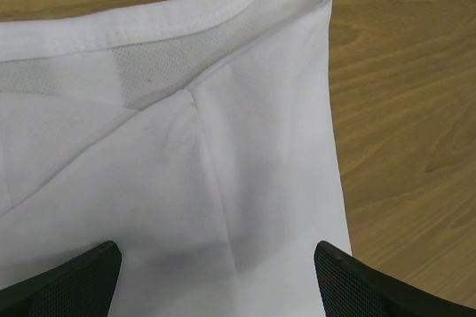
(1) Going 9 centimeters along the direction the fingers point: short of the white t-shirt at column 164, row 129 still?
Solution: no
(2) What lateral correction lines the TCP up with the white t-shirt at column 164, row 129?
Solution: 22 millimeters left to line up with the white t-shirt at column 164, row 129.
